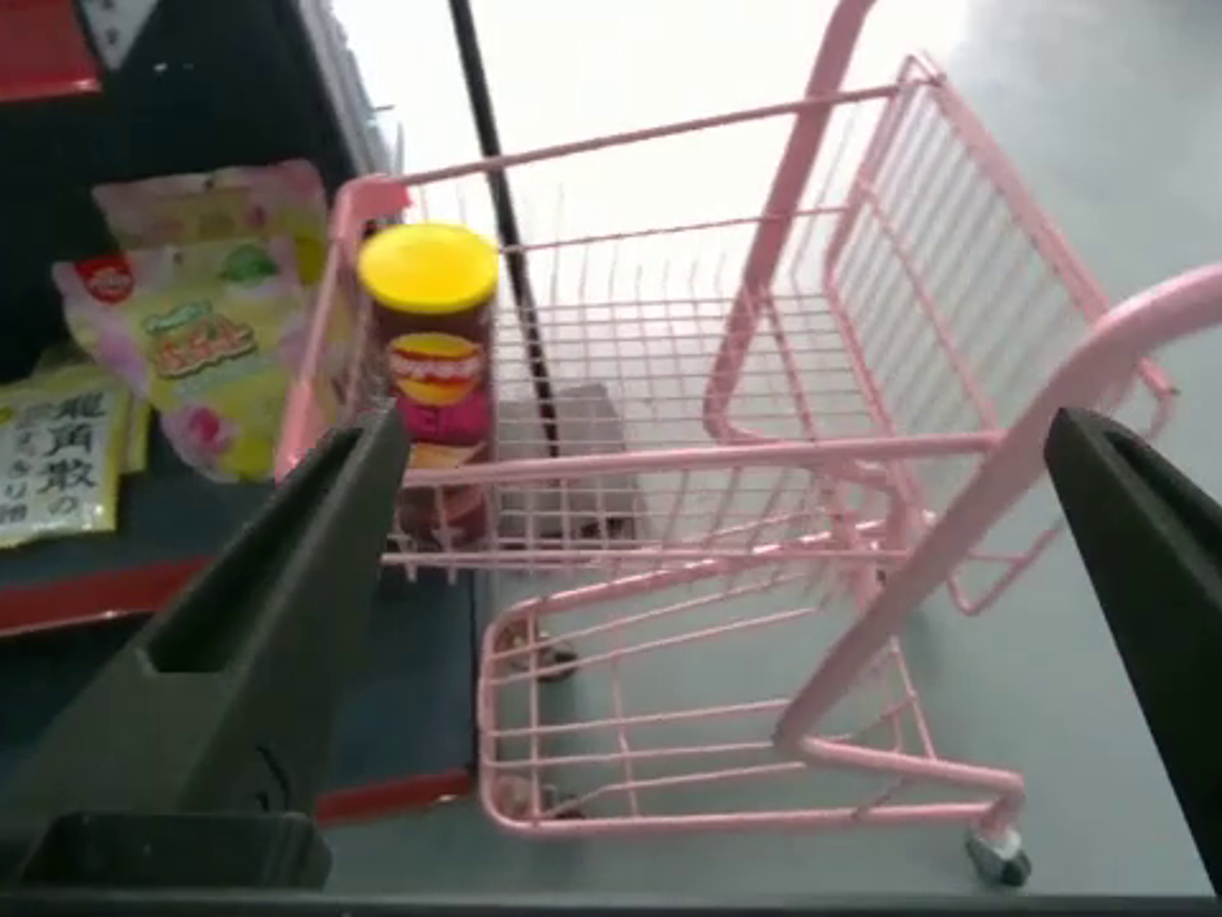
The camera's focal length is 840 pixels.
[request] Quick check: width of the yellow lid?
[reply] 0.067 m.
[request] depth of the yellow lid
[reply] 0.411 m.
